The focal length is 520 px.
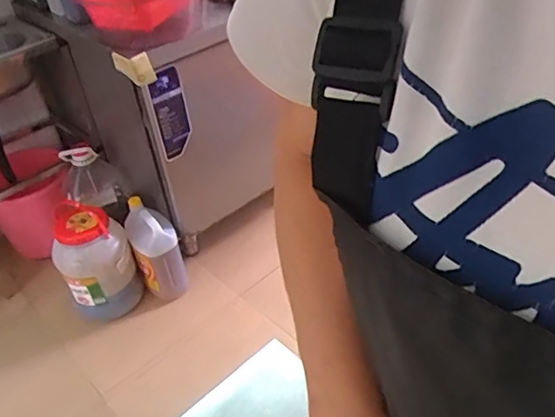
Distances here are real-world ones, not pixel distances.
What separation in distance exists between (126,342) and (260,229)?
0.578 meters

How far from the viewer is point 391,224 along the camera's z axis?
0.600 ft

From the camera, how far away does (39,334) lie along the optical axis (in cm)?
164.4

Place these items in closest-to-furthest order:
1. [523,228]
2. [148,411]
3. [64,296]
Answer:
[523,228] < [148,411] < [64,296]

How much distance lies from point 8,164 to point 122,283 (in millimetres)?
594

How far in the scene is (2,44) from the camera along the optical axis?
1638 mm

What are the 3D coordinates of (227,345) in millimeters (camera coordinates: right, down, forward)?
(-145, 401, 1535)

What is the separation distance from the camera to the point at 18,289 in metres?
1.821

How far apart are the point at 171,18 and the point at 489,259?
1.304 m

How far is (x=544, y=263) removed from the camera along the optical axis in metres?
0.150

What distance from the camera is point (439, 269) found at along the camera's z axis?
6.74 inches

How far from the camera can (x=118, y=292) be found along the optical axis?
62.78 inches

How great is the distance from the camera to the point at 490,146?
15.6cm

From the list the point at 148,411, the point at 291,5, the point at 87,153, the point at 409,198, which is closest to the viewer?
the point at 409,198

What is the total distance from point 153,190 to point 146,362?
2.180 feet

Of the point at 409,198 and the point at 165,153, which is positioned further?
the point at 165,153

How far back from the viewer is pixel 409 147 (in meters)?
0.176

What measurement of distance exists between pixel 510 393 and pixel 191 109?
1.372 m

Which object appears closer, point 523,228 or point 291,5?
point 523,228

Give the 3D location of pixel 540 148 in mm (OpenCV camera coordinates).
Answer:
(73, -17, 147)

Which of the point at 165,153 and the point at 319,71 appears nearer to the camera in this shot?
the point at 319,71

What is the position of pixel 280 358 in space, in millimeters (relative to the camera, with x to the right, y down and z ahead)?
(4, 155, 543)

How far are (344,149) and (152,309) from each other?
157.7 centimetres
